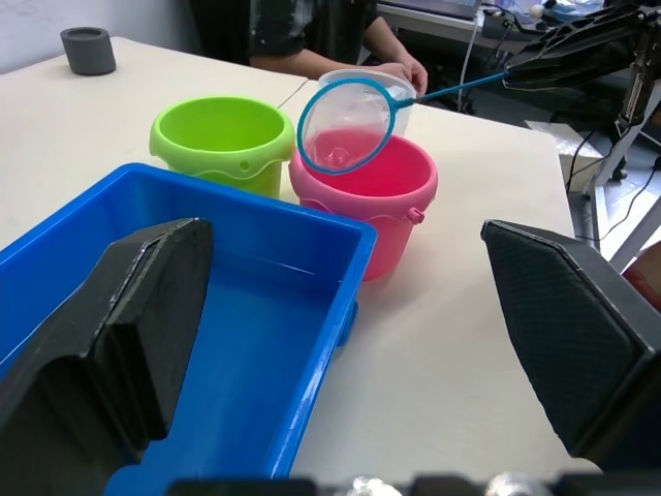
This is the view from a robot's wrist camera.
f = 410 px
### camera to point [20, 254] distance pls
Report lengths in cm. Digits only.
22.8

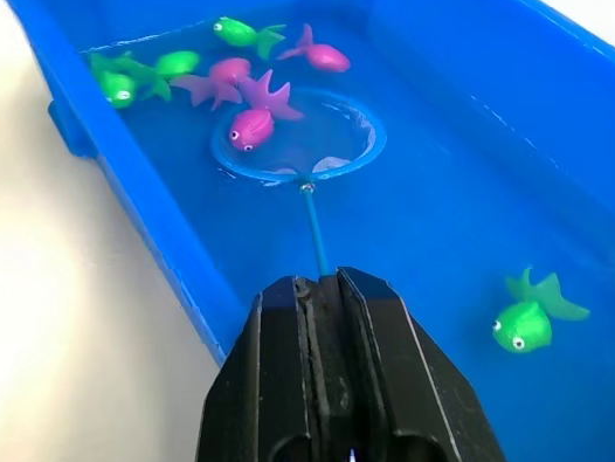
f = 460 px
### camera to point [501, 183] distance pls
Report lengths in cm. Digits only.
21.7

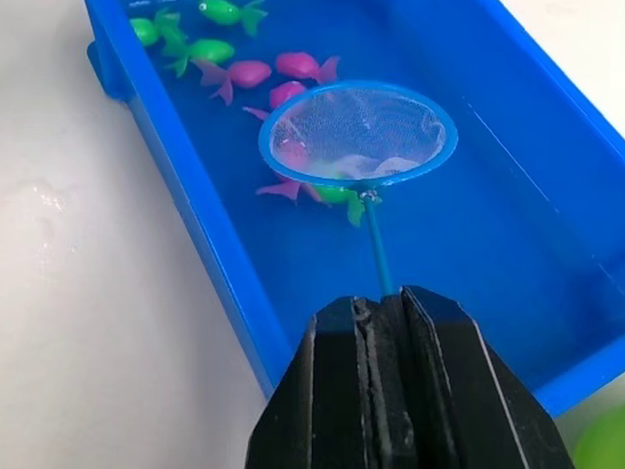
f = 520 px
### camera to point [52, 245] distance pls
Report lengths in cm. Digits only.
24.0

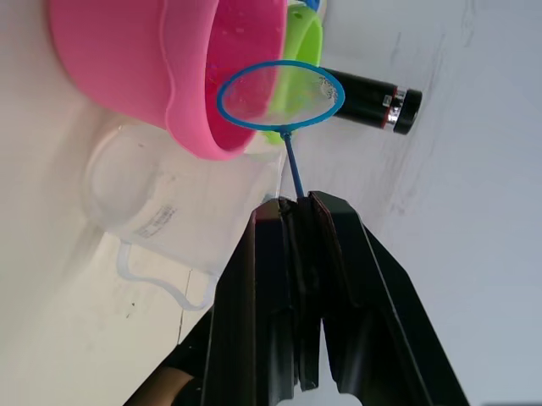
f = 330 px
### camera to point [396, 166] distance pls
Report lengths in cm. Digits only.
69.5

